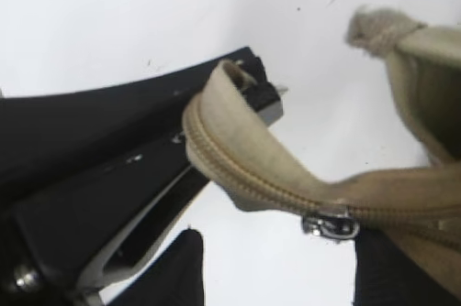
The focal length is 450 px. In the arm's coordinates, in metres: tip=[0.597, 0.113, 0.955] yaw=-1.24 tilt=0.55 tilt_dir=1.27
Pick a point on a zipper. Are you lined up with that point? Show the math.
Zipper: at (264, 180)
Going straight down, the gripper lands at: (400, 179)
Error right in the picture: about 0.003 m
Error up in the picture: about 0.024 m
Picture right, in the arm's axes = (cos(yaw), sin(yaw)) = (cos(-1.24), sin(-1.24)) = (0.325, -0.946)
Picture up, in the arm's axes = (-sin(yaw), cos(yaw)) = (0.946, 0.325)
Move = error right * picture right + error up * picture up = 0.003 * (0.325, -0.946) + 0.024 * (0.946, 0.325) = (0.024, 0.005) m
Target = tip + move = (0.597, 0.113) + (0.024, 0.005) = (0.621, 0.118) m
Distance to move = sqrt(0.024^2 + 0.005^2) = 0.025 m
Lined up (within 0.02 m)? 0.025 >= 0.02, so no
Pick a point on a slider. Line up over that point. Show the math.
Slider: at (331, 225)
Going straight down, the gripper lands at: (400, 179)
Error right in the picture: about 0.017 m, after correcting for the viewing angle (in raw pixels, the point is left of the landing spot)
Error up in the picture: about 0.013 m, after correcting for the viewing angle (in raw pixels, the point is below the landing spot)
Picture right, in the arm's axes = (cos(yaw), sin(yaw)) = (cos(-1.24), sin(-1.24)) = (0.325, -0.946)
Picture up, in the arm's axes = (-sin(yaw), cos(yaw)) = (0.946, 0.325)
Move = error right * picture right + error up * picture up = 0.017 * (0.325, -0.946) + 0.013 * (0.946, 0.325) = (0.018, -0.012) m
Target = tip + move = (0.597, 0.113) + (0.018, -0.012) = (0.615, 0.101) m
Distance to move = sqrt(0.018^2 + (-0.012)^2) = 0.022 m
Lined up before the move (within 0.02 m)? 0.022 >= 0.02, so no
